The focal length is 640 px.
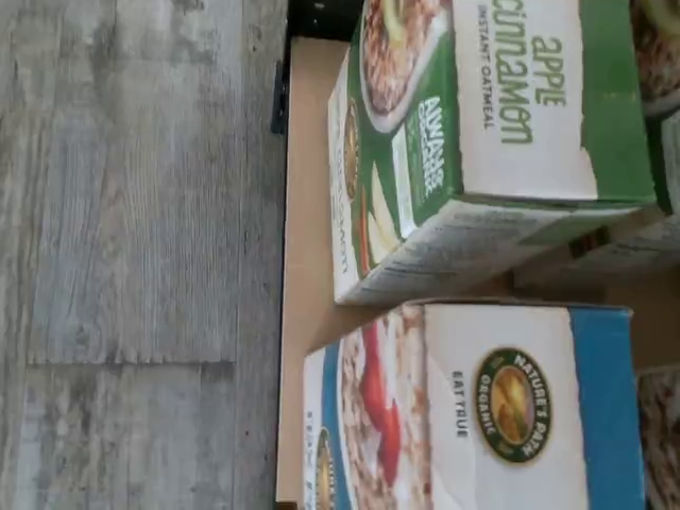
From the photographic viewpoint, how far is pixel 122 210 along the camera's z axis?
0.452 meters

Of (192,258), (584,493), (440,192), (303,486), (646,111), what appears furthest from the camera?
(192,258)

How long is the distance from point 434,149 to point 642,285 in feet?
0.881

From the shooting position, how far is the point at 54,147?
456 mm

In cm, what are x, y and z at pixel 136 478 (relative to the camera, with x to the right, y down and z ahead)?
(-13.6, 13.5, 41.2)

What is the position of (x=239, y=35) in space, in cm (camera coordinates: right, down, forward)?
(-8.4, -17.8, 49.7)

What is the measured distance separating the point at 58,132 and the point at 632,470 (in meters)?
0.429

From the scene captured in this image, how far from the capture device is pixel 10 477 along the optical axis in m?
0.401

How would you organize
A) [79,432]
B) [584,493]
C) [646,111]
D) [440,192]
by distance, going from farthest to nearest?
[79,432]
[646,111]
[440,192]
[584,493]

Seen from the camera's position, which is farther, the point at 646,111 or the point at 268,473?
the point at 268,473

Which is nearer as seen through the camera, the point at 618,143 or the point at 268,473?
the point at 618,143

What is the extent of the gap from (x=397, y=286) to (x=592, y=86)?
0.139m

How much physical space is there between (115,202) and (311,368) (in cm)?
21.6

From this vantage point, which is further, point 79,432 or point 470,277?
point 79,432

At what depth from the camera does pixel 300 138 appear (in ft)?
1.303

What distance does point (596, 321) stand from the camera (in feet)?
0.588

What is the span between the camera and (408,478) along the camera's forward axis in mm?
173

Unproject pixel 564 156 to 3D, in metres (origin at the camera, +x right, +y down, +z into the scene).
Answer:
(0.064, -0.032, 0.190)

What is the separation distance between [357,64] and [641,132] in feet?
0.470

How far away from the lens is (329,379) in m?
0.271

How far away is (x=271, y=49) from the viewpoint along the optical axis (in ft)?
1.635

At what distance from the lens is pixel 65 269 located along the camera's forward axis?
43.6 centimetres

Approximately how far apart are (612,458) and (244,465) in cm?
30.0
